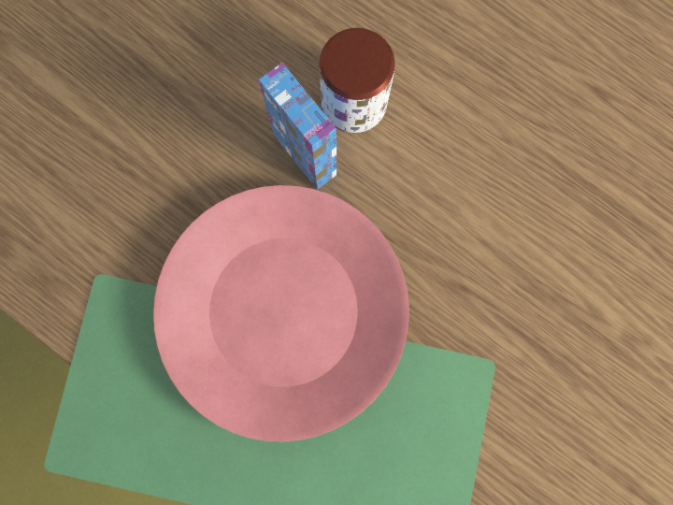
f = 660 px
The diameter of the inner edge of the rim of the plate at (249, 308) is 26 centimetres.
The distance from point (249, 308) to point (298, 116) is 23 centimetres.
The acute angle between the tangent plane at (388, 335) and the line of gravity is 62 deg.
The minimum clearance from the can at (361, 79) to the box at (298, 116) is 3 centimetres.
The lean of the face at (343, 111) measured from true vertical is 0 deg.
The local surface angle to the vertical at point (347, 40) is 90 deg.
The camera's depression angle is 82 deg.
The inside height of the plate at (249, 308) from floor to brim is 3 centimetres.
